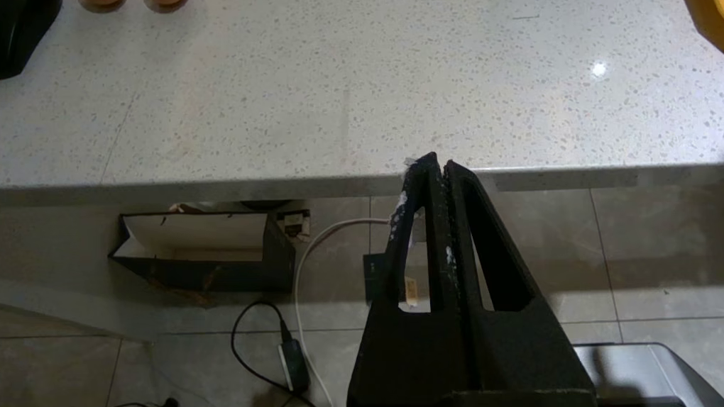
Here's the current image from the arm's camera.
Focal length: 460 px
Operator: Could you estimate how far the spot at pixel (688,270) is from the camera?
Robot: The spot at pixel (688,270) sits about 113.4cm away.
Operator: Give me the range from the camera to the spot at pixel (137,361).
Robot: 119.7cm or so.
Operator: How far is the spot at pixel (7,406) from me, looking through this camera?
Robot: It's about 119.4cm away.
